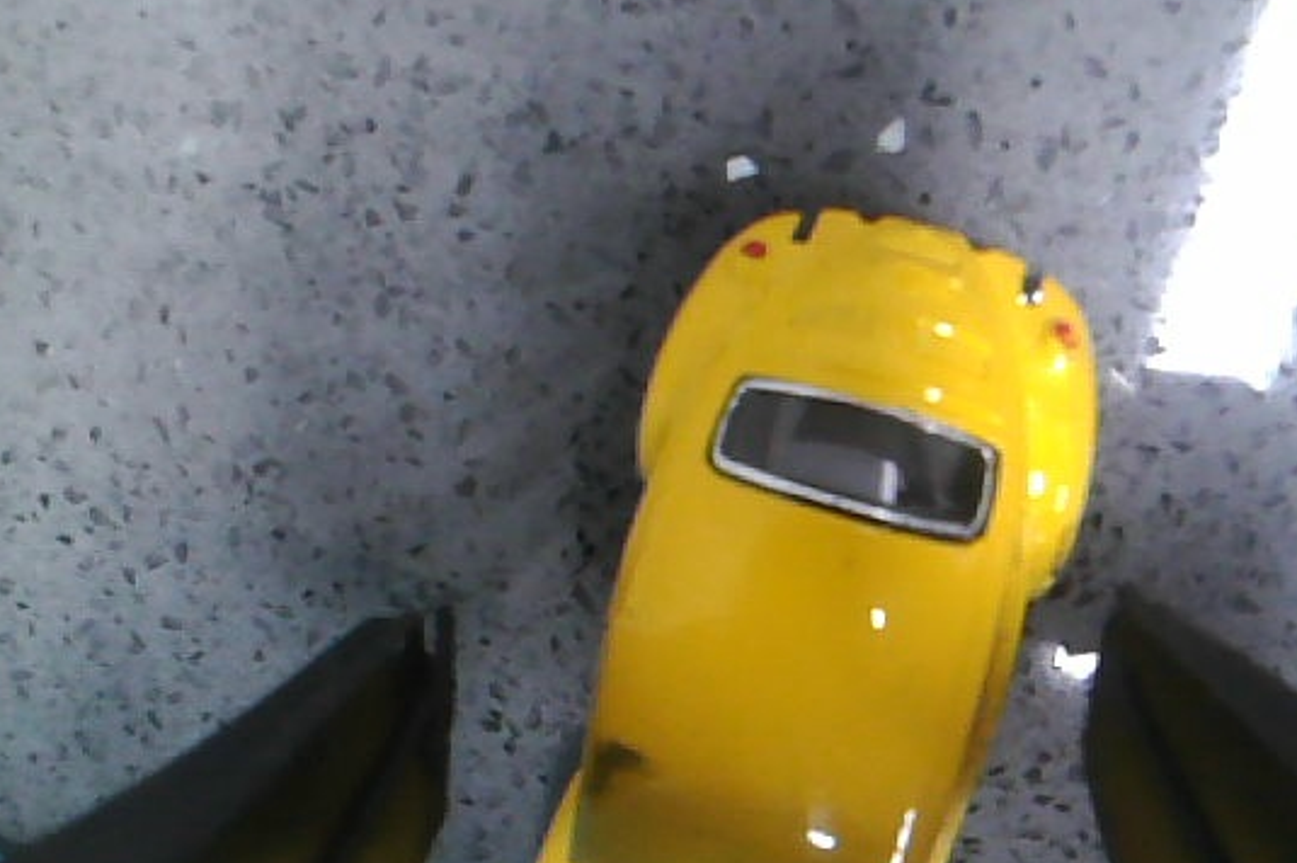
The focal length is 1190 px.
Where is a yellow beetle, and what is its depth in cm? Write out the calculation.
Location: (869, 418)
Opposite edges: (614, 603), (1003, 696)
Apparent size = sqrt((1003 - 614)^2 + (696 - 603)^2) = 400 px
Real size ≈ 3.8 cm
Distance = focal length * real size / apparent size = 1190 * 3.8 / 400 = 11.3 cm
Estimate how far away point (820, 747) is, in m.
0.11
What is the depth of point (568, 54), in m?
0.14
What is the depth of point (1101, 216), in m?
0.13
